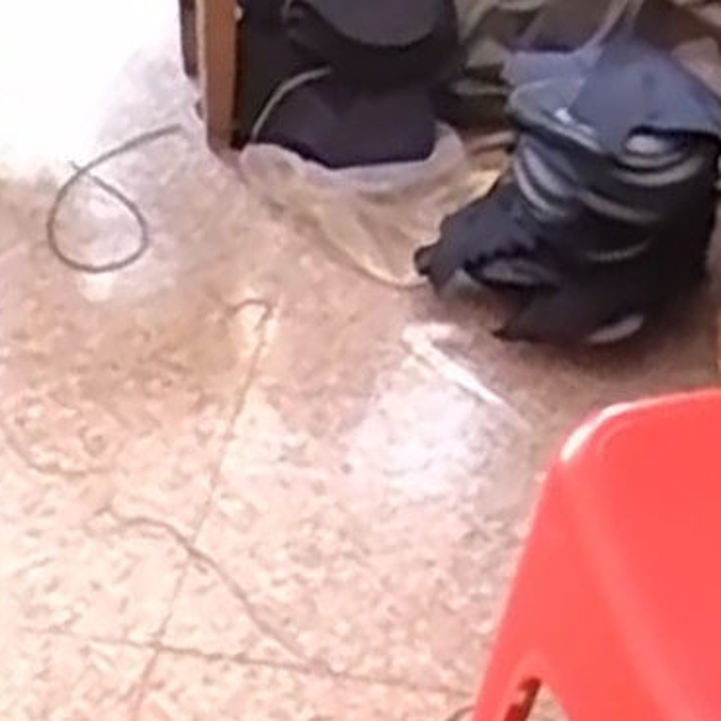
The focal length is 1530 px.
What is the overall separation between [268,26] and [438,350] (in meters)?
0.511

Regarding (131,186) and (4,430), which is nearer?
(4,430)

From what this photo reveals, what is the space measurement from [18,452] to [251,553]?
23.2 centimetres

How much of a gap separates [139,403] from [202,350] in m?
0.098

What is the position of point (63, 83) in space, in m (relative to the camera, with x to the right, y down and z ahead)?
(-0.383, -0.357, 1.941)

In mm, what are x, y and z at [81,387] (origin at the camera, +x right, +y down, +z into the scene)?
(-253, 24, 1385)

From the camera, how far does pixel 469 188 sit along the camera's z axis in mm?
1668

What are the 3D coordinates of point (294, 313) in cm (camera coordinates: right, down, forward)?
(-6.5, -4.6, 149.9)

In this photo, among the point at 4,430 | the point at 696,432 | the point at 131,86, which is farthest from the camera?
the point at 131,86

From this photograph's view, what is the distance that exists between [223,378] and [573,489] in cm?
62.5

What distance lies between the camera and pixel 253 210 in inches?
65.96

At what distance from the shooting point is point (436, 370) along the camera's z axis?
1456mm

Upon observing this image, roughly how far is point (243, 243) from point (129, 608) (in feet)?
1.761

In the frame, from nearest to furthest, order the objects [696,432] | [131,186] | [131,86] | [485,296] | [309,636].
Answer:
[696,432] → [309,636] → [485,296] → [131,186] → [131,86]

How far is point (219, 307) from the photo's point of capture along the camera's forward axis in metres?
1.508

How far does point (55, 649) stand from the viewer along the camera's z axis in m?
1.144

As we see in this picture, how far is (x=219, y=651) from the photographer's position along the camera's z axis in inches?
45.19

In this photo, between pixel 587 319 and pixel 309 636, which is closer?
pixel 309 636

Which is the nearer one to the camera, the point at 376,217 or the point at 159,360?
the point at 159,360

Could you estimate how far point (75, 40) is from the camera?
194.2 centimetres

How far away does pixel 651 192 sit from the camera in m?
1.381

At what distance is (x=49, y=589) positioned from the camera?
46.84 inches

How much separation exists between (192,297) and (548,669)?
0.757 m
